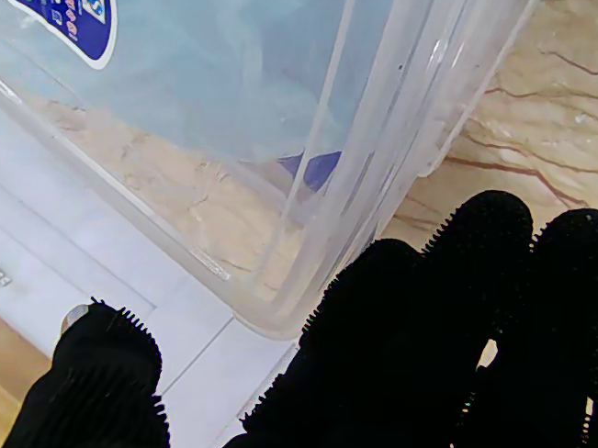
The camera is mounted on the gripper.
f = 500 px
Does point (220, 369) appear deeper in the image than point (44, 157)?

no

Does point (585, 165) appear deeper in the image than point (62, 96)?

no

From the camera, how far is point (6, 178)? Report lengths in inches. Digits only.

16.4

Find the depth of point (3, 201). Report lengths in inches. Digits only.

16.0

